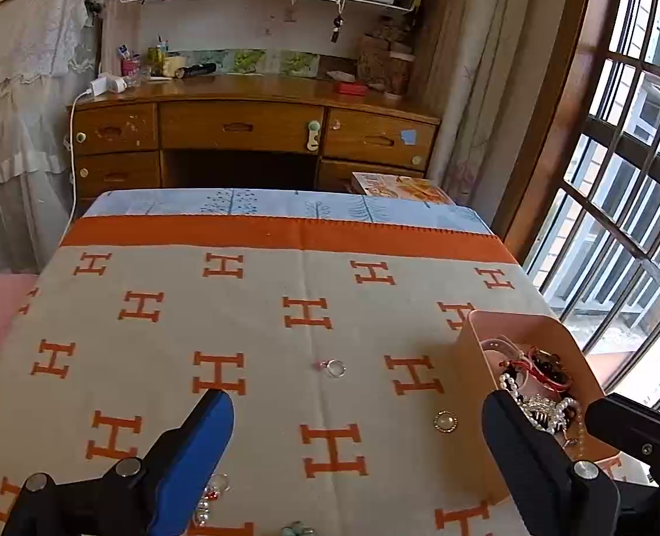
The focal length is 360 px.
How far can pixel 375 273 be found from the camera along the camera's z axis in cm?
42.4

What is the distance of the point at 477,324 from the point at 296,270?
0.681 feet

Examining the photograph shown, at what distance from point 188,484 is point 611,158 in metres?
0.927

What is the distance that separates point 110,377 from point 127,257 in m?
0.178

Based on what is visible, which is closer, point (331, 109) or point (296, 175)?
point (331, 109)

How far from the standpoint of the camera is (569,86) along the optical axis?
2.128 ft

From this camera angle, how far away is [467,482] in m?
0.227

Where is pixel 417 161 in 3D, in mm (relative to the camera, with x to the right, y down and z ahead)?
(267, -336, 1063)

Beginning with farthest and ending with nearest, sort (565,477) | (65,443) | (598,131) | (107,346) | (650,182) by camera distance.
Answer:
(598,131)
(650,182)
(107,346)
(65,443)
(565,477)

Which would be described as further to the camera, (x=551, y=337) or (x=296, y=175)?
(x=296, y=175)

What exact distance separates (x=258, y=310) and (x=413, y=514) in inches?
9.24

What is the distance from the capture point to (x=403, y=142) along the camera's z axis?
3.367 feet

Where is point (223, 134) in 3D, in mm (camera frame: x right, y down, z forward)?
(-316, -396, 975)

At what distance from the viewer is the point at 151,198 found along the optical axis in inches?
20.20

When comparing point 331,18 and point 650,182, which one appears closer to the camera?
point 650,182

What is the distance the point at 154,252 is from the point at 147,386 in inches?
7.64

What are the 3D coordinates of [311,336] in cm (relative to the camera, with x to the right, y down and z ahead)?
(-1.8, 6.4, 33.3)

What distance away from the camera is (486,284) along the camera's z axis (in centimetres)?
44.0

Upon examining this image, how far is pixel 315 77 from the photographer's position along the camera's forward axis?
1.359 meters

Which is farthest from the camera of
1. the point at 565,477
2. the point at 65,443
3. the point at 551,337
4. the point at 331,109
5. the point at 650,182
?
the point at 331,109

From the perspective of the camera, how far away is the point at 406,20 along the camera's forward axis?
44.88 inches

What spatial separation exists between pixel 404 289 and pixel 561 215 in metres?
0.736

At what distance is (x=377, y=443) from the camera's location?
25.2cm
